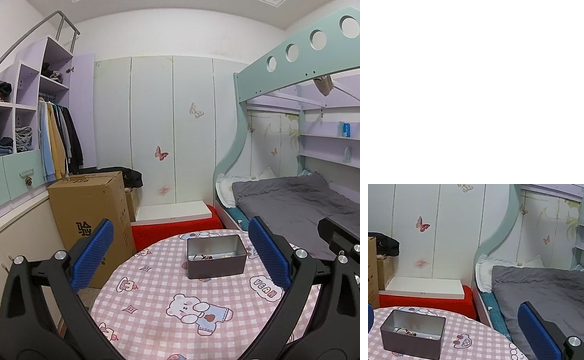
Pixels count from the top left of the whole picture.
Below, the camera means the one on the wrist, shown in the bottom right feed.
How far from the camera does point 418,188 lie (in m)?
1.366

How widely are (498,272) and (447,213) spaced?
651mm

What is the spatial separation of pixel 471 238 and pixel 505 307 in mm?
744

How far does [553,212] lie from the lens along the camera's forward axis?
5.421ft

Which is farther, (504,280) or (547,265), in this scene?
(547,265)

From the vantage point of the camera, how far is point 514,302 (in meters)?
1.142

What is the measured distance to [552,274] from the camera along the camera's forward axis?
146.4 centimetres

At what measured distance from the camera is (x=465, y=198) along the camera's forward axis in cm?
147.2

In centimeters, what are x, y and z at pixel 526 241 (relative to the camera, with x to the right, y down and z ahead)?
(49.5, -28.3, 170.0)

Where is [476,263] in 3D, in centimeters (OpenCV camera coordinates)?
(0.5, -7.8, 163.0)

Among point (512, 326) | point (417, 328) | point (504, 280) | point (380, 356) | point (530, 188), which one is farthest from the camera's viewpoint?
point (530, 188)

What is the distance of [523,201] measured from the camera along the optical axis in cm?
156.4

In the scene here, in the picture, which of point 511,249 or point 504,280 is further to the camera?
point 511,249

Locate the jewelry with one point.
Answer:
(410,332)

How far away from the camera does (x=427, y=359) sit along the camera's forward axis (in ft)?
1.258

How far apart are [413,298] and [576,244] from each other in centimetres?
174.0

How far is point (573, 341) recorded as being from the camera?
0.246 feet

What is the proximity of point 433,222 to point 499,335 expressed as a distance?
123.1cm
